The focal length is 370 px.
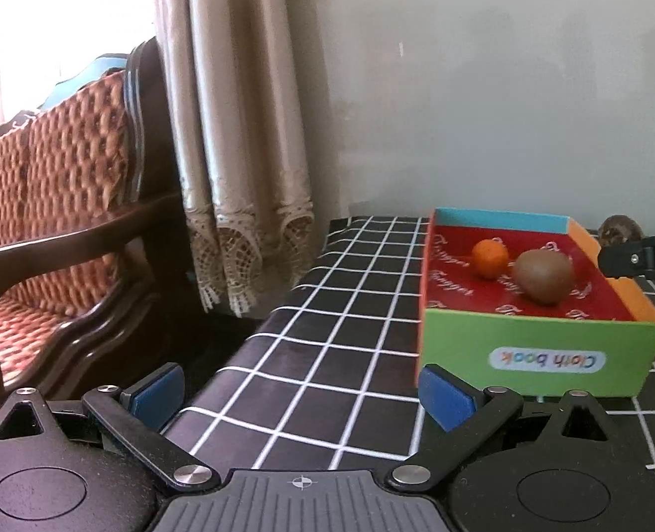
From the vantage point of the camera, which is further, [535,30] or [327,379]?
[535,30]

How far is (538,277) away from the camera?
0.290m

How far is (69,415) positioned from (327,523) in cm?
7.2

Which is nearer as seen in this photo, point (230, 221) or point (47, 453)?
point (47, 453)

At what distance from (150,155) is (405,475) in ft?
2.236

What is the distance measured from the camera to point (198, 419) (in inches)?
8.22

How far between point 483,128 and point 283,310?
1.437 ft

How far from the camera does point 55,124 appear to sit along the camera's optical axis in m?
0.667

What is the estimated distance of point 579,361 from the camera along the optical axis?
180 mm

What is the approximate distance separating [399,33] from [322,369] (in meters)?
0.542

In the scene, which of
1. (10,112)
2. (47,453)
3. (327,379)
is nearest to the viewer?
(47,453)

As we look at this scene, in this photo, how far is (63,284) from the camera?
0.696m

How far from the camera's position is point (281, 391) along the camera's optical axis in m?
0.234

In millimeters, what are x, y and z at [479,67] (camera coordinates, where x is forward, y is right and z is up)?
(498, 247, 316)

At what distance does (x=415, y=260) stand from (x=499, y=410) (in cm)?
34.6

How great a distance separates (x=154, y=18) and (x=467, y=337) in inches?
26.50

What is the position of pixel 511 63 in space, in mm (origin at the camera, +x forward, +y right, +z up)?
(476, 298, 322)

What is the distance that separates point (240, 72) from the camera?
538 mm

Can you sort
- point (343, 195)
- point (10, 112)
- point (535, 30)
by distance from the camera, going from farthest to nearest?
point (10, 112) → point (343, 195) → point (535, 30)

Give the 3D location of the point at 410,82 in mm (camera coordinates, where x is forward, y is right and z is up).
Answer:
(547, 139, 299)

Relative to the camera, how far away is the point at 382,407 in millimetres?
214

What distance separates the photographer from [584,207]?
50.8 centimetres

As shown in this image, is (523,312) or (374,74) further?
(374,74)
